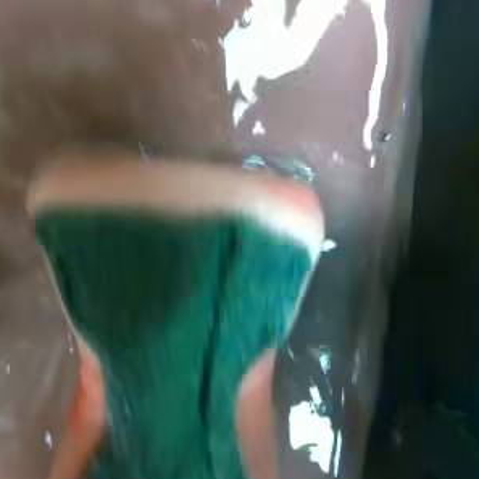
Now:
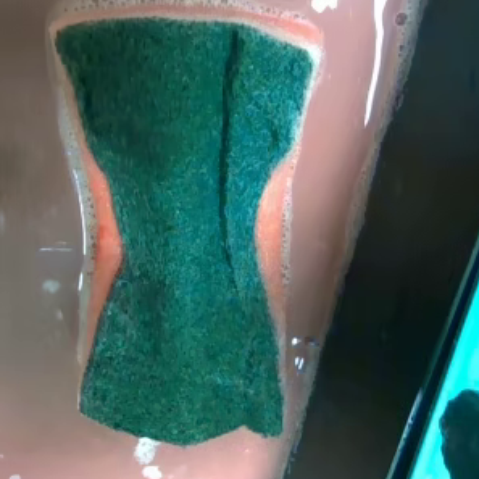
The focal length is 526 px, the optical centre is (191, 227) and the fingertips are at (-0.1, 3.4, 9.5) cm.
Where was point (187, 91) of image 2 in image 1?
[176, 298]
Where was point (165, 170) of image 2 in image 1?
[147, 375]
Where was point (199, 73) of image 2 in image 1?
[185, 276]
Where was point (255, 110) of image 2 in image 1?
[248, 309]
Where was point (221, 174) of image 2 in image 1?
[206, 372]
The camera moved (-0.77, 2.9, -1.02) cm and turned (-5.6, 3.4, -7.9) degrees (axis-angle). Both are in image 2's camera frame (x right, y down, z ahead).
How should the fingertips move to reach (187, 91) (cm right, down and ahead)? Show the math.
In image 1: (176, 298)
Lens distortion: small
Without the rotation = (176, 298) rotated by (5.6, -3.4, 7.9) degrees = (139, 242)
Parallax in y = 242 - 91 = 151 px
Pixels from centre = 242 - 227 = 15 px
Depth = (focal length * move down - pixels from centre * move ahead) / parallax = (526 * 2.9 - 15 * (-1.02)) / 151 = (1525.4 - (-15.3)) / 151 = 1540.7 / 151 = 10.2 cm
Right of the camera = (x - centre x) * depth / focal length = (187 - 191) * 10.2 / 526 = -0.1 cm
Down from the camera = (y - centre y) * depth / focal length = (91 - 227) * 10.2 / 526 = -2.6 cm
From the fingertips = (right, down, depth) - fingertips = (-0.1, -2.6, 10.2) - (-0.1, 3.4, 9.5) = (0.0, -6.0, 0.7) cm
Would the fingertips close on that exact spot? no
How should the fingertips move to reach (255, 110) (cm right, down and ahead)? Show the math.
In image 1: (248, 309)
Lens distortion: small
Without the rotation = (248, 309) rotated by (5.6, -3.4, 7.9) degrees = (208, 262)
Parallax in y = 262 - 110 = 152 px
Pixels from centre = 262 - 227 = 35 px
Depth = (focal length * move down - pixels from centre * move ahead) / parallax = (526 * 2.9 - 35 * (-1.02)) / 152 = (1525.4 - (-35.7)) / 152 = 1561.1 / 152 = 10.3 cm
Right of the camera = (x - centre x) * depth / focal length = (255 - 191) * 10.3 / 526 = 1.3 cm
Down from the camera = (y - centre y) * depth / focal length = (110 - 227) * 10.3 / 526 = -2.3 cm
From the fingertips = (right, down, depth) - fingertips = (1.3, -2.3, 10.3) - (-0.1, 3.4, 9.5) = (1.4, -5.7, 0.8) cm
Would the fingertips close on that exact spot? no
